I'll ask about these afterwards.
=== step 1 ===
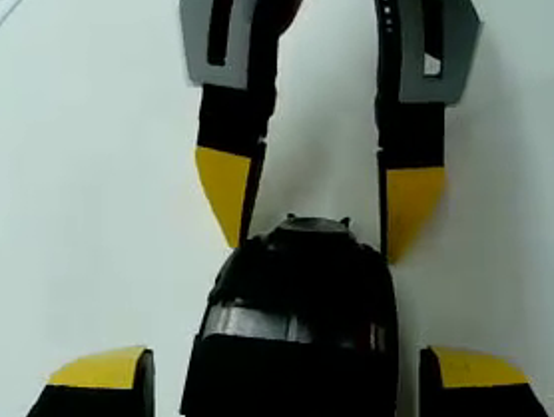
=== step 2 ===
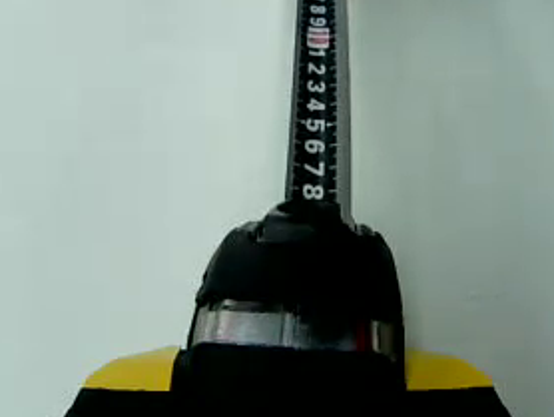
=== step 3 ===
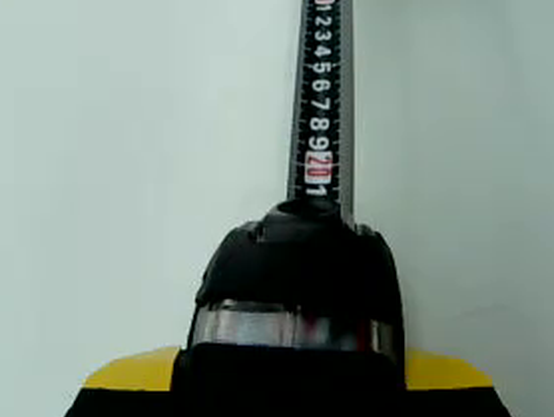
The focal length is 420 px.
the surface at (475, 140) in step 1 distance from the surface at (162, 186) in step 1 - 16.1 cm.
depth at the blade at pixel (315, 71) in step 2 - 18.6 cm.
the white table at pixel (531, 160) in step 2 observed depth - 16.8 cm.
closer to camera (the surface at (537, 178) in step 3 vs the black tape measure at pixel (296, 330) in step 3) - The black tape measure at pixel (296, 330) in step 3.
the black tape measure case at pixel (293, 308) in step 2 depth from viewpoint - 7.4 cm.
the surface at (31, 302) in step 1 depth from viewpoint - 17.6 cm.
